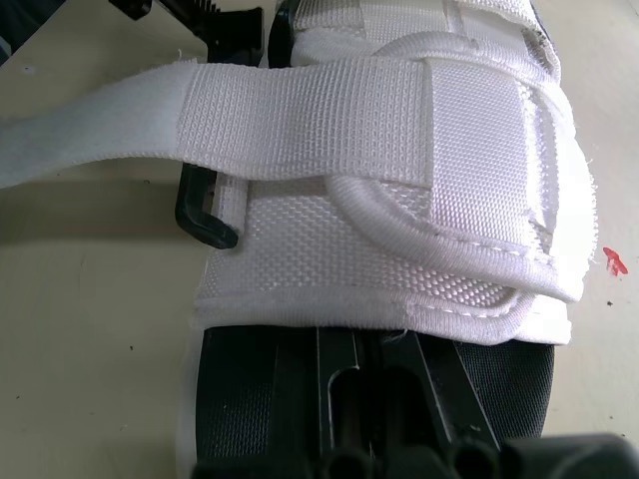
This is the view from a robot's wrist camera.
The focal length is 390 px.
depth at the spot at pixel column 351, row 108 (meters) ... 0.071
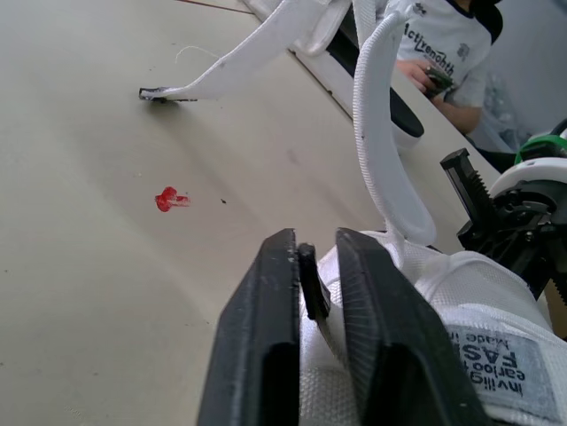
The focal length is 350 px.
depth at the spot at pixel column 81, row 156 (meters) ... 0.128
